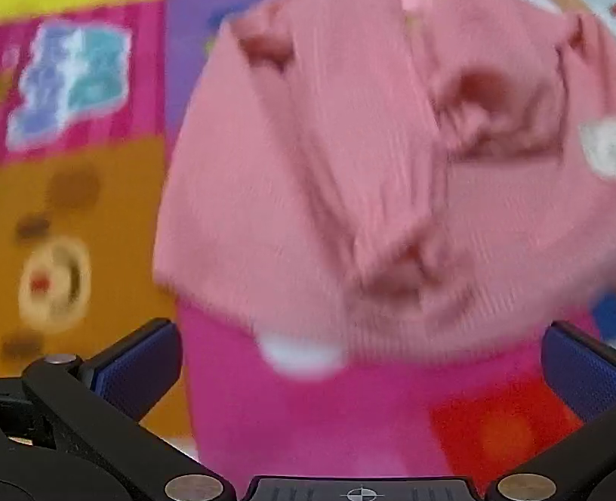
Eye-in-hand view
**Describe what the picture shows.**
A gripper with two open fingers is over a pink knitted garment lying on a brightly coloured, patterned surface.

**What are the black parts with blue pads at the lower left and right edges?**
They are the fingers of a gripper.

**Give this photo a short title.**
Pink sweater on a colourful mat

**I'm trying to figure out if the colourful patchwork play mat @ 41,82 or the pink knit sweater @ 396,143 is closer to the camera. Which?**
the pink knit sweater

